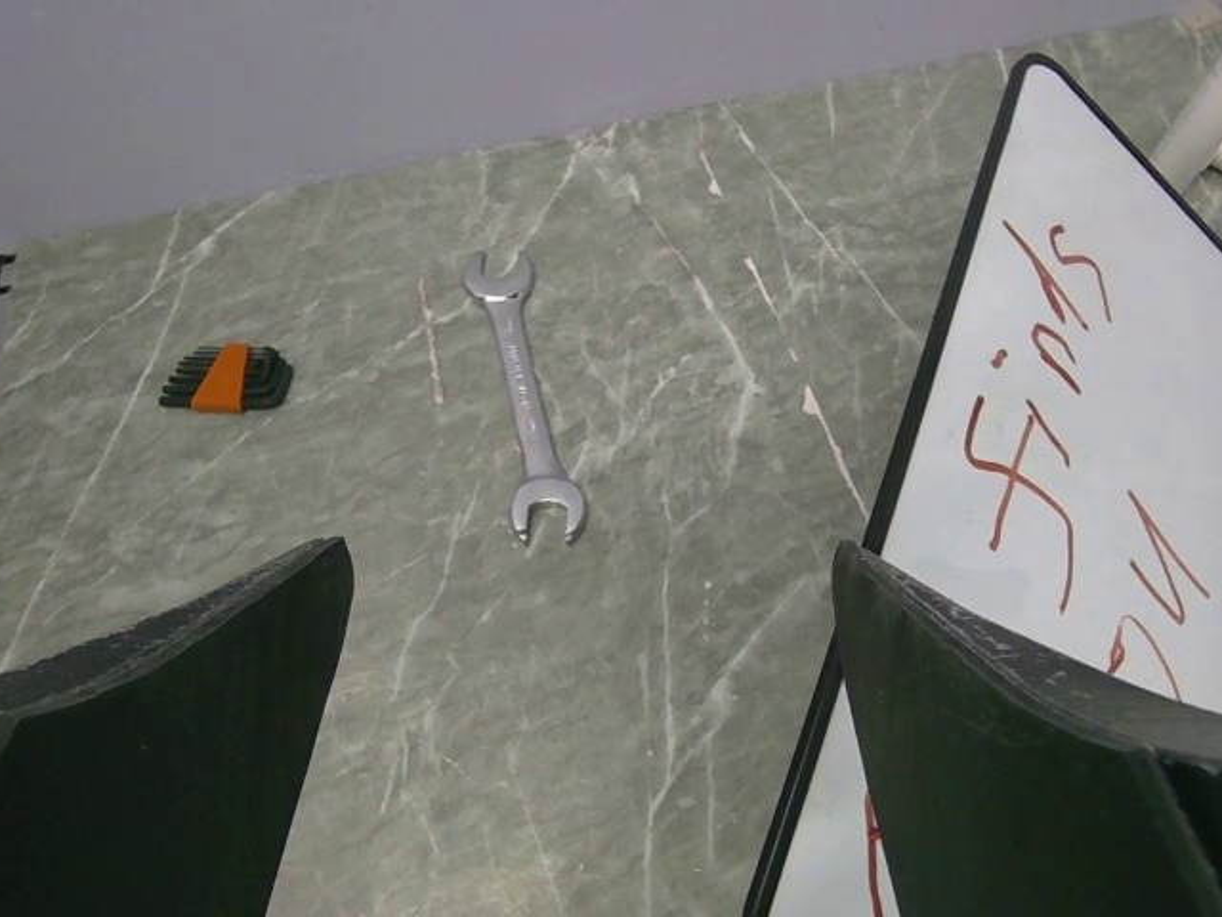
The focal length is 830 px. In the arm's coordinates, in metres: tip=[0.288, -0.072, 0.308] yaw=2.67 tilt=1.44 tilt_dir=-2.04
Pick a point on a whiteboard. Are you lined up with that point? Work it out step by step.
Whiteboard: at (1123, 469)
Going straight down, the gripper lands at: (618, 816)
Offset right in the image ≈ 0.212 m
Offset up in the image ≈ 0.116 m
Image right, in the arm's axes = (cos(yaw), sin(yaw)) = (cos(2.67), sin(2.67)) = (-0.891, 0.454)
Image up, in the arm's axes = (-sin(yaw), cos(yaw)) = (-0.454, -0.891)
Move = offset right * image right + offset up * image up = 0.212 * (-0.891, 0.454) + 0.116 * (-0.454, -0.891) = (-0.242, -0.007) m
Goal = tip + move = (0.288, -0.072) + (-0.242, -0.007) = (0.046, -0.079) m
Length of the move = sqrt((-0.242)^2 + (-0.007)^2) = 0.242 m
Lined up (within 0.02 m)? 0.242 >= 0.02, so no
